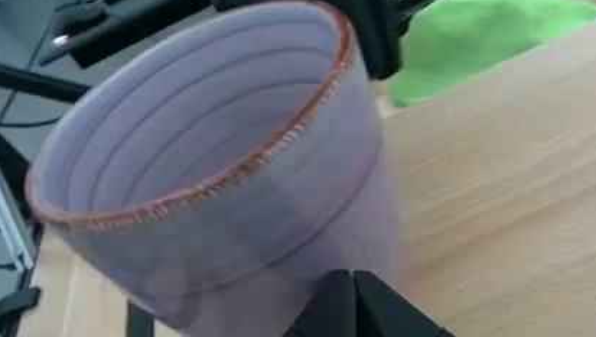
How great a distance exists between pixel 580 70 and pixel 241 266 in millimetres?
205

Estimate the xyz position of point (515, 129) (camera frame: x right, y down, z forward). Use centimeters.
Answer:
(10.0, -1.8, 21.4)

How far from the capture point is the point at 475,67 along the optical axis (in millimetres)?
472

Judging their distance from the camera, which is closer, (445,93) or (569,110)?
(569,110)

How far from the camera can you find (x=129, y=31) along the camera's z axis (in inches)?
38.56

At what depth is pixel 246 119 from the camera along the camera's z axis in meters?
0.174

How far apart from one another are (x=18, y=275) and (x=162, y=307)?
0.546 metres

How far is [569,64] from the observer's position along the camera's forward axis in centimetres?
23.3

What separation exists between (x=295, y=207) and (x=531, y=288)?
0.102 m

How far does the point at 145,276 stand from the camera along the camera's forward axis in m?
0.107

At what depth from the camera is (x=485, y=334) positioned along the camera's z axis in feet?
0.490

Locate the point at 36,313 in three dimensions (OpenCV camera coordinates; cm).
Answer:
(-27.7, 15.4, 49.3)

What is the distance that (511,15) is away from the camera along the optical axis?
0.479 metres

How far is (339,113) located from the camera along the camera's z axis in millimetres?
106

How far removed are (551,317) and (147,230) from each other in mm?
129

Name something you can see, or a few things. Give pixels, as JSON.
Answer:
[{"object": "cup", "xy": [218, 178]}]

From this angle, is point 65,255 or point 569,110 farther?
point 65,255

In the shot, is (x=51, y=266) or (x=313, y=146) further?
(x=51, y=266)
